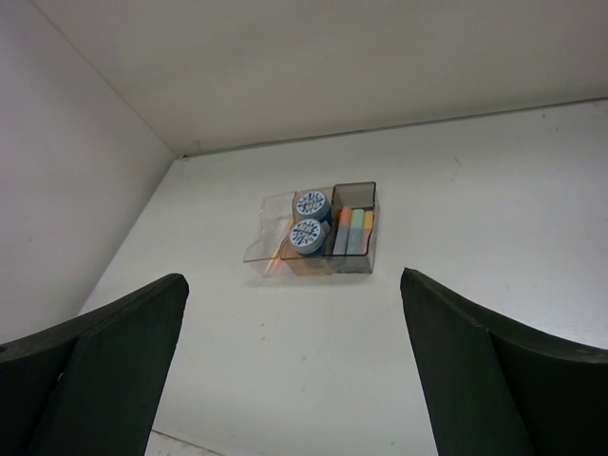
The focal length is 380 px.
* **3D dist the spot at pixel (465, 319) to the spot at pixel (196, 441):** 24.3 inches.
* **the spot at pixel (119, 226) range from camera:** 41.4 inches.
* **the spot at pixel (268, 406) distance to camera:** 22.5 inches.
